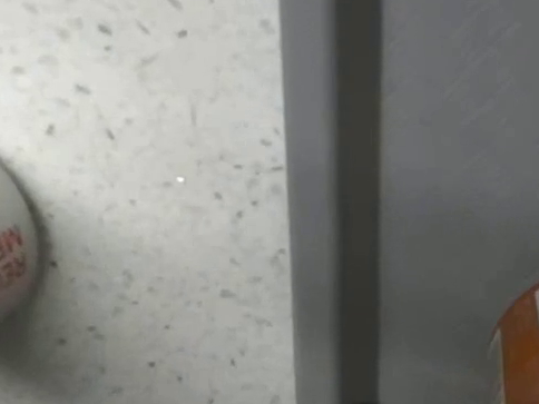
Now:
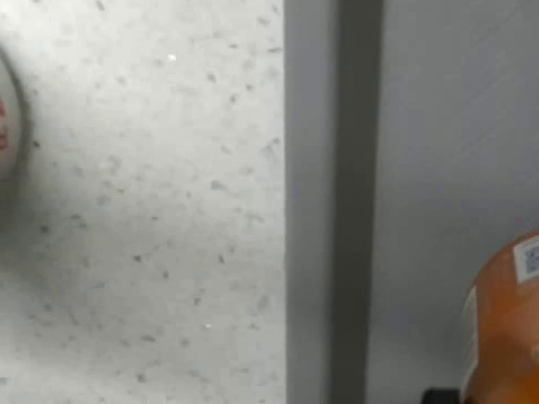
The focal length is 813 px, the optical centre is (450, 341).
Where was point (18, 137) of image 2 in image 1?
[35, 259]
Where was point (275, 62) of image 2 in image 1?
[278, 178]
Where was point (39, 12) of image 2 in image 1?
[53, 144]
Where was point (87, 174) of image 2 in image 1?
[101, 288]
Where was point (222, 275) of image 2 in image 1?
[233, 377]
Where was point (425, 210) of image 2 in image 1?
[428, 311]
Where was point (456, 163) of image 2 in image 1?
[456, 265]
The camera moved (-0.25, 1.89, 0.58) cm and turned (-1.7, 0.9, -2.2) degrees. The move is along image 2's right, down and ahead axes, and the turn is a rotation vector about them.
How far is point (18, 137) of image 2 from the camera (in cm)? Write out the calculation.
Same point in image 1: (35, 259)
Lens distortion: small
Without the rotation = (35, 259) rotated by (1.7, -0.9, 2.2) degrees = (21, 217)
Disparity in y = 217 − 137 = 80 px
Pixels from centre = 217 − 341 = -124 px
Depth = (focal length × move down − pixels from centre × move ahead) ÷ disparity = (813 × 1.89 − (-124) × 0.58) ÷ 80 = (1536.57 − (-71.92)) ÷ 80 = 1608.49 ÷ 80 = 20.1 cm
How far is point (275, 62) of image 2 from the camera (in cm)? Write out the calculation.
Same point in image 1: (278, 178)
Lens distortion: small
Without the rotation = (278, 178) rotated by (1.7, -0.9, 2.2) degrees = (270, 145)
Disparity in y = 145 − 62 = 83 px
Pixels from centre = 145 − 341 = -196 px
Depth = (focal length × move down − pixels from centre × move ahead) ÷ disparity = (813 × 1.89 − (-196) × 0.58) ÷ 83 = (1536.57 − (-113.68)) ÷ 83 = 1650.25 ÷ 83 = 19.9 cm
